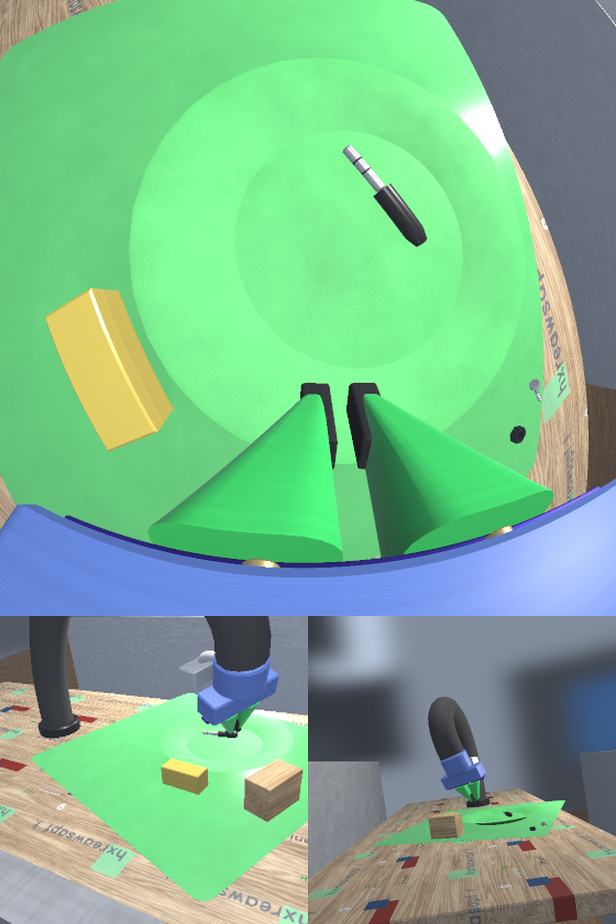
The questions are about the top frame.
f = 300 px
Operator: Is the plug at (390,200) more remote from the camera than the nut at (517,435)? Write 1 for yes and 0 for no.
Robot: 0
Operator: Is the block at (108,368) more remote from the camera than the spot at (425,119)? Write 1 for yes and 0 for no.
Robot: 0
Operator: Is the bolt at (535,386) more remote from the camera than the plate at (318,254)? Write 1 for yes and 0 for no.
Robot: 1
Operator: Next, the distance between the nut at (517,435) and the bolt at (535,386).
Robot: 4 cm
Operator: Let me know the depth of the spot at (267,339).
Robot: 14 cm
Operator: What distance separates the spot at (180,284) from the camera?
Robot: 13 cm
